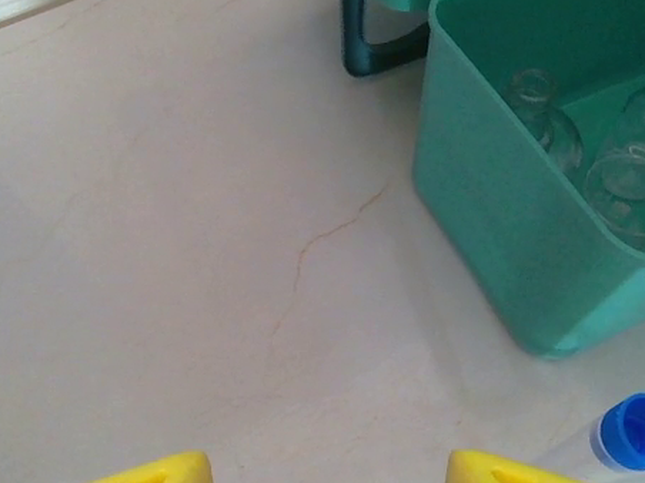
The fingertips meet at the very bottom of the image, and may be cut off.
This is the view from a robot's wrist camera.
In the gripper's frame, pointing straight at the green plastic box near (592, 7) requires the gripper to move up.
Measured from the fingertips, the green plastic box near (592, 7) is 0.31 m away.
